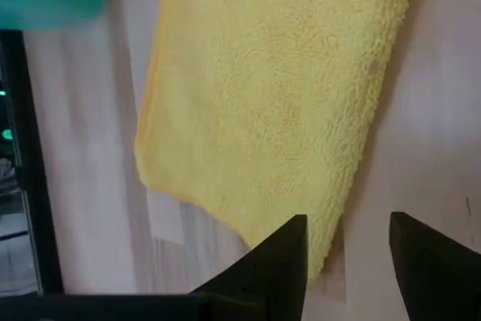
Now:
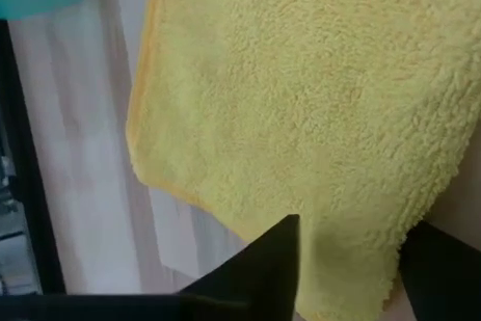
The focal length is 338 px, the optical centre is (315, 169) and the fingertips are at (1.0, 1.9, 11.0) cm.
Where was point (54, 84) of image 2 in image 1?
[64, 92]
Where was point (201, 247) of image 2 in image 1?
[185, 224]
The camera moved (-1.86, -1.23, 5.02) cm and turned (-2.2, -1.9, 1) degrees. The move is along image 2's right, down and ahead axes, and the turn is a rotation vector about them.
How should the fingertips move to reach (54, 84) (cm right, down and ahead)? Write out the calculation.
Same point in image 1: (64, 92)
Lens distortion: small
Without the rotation = (64, 92) rotated by (2.2, 1.9, -1) degrees = (77, 84)
Disparity in x = 77 − 54 = 23 px
Pixels from centre = 77 − 315 = -238 px
Depth = (focal length × move right − pixels from centre × move ahead) ÷ disparity = (338 × (-1.86) − (-238) × 5.02) ÷ 23 = (-628.68 − (-1194.76)) ÷ 23 = 566.08 ÷ 23 = 24.6 cm
Right of the camera ≈ -19.4 cm
Down from the camera ≈ -6.3 cm
From the fingertips = (right, down, depth) − fingertips = (-19.4, -6.3, 24.6) − (1.0, 1.9, 11.0) = (-20.4, -8.2, 13.6) cm
Between the fingers? no
